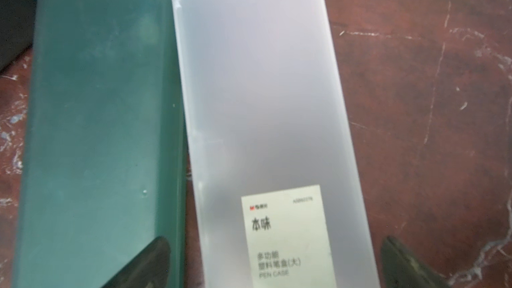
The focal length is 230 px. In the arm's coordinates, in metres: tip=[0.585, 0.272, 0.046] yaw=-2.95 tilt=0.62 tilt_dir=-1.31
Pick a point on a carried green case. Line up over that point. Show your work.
Carried green case: at (103, 194)
Spot straight below the gripper: (274, 247)
Error right in the picture: about -0.076 m
Error up in the picture: about 0.020 m
Picture right, in the arm's axes = (cos(yaw), sin(yaw)) = (cos(-2.95), sin(-2.95)) = (-0.982, -0.190)
Picture up, in the arm's axes = (-sin(yaw), cos(yaw)) = (0.190, -0.982)
Move = error right * picture right + error up * picture up = -0.076 * (-0.982, -0.190) + 0.020 * (0.190, -0.982) = (0.078, -0.005) m
Target = tip + move = (0.585, 0.272) + (0.078, -0.005) = (0.663, 0.267) m
Distance to move = sqrt(0.078^2 + (-0.005)^2) = 0.078 m
Already lined up (within 0.02 m)? 0.078 >= 0.02, so no
